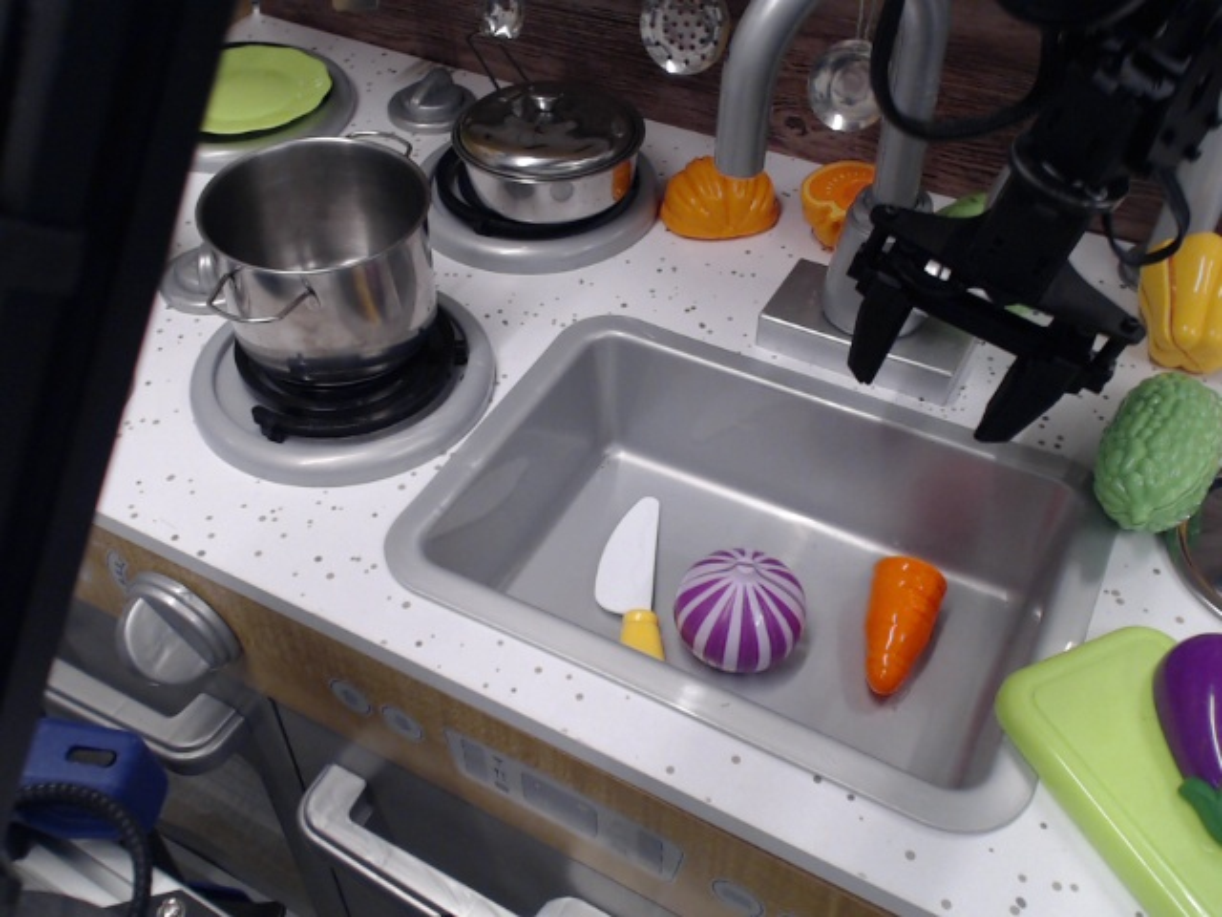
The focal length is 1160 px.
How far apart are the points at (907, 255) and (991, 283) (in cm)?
3.4
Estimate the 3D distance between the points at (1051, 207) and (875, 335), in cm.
8.7
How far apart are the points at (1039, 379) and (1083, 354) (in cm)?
1.7
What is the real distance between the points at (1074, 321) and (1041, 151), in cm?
7.3
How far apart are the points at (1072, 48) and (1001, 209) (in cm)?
5.2
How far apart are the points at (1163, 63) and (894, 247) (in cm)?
10.4
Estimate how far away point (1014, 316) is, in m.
0.421
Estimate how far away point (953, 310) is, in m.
0.424
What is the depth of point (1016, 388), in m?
0.435
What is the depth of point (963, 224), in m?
0.420
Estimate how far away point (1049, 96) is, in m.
0.357
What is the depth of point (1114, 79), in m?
0.345
